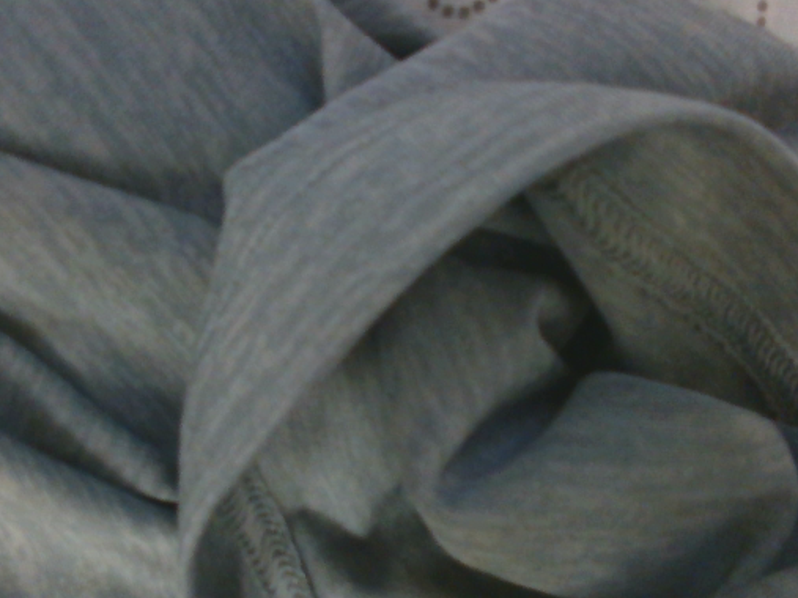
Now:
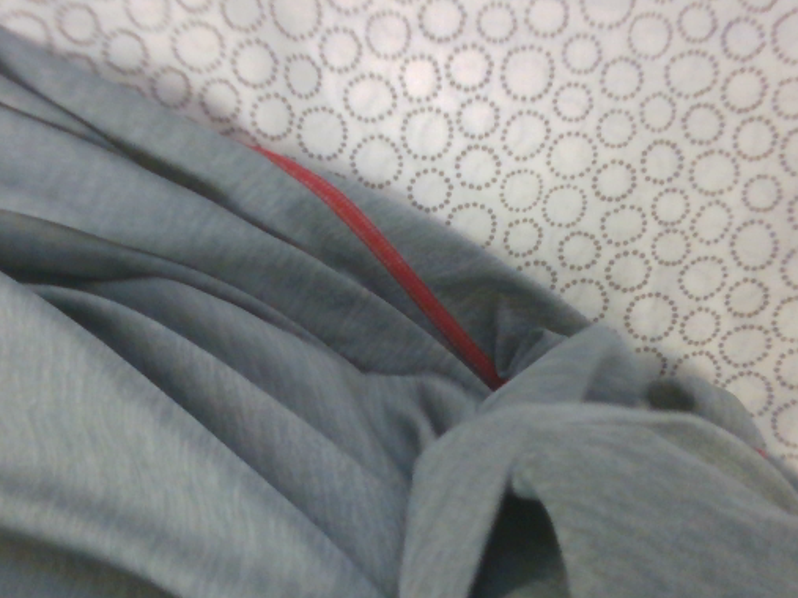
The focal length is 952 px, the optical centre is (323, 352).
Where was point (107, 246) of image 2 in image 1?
out of view
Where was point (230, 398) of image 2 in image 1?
out of view
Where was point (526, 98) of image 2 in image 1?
out of view
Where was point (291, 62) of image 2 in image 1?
out of view
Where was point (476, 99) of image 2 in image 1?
out of view
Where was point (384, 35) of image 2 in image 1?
out of view
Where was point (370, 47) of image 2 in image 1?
out of view
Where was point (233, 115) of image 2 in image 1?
out of view
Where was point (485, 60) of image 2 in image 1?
out of view
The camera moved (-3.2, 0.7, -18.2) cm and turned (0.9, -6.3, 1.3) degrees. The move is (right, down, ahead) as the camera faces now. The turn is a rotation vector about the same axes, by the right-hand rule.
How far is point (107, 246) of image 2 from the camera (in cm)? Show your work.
Match in image 1: out of view, so can't triangulate
Depth ≈ 28.8 cm
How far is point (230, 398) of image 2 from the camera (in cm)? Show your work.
Match in image 1: out of view, so can't triangulate
Depth ≈ 28.0 cm
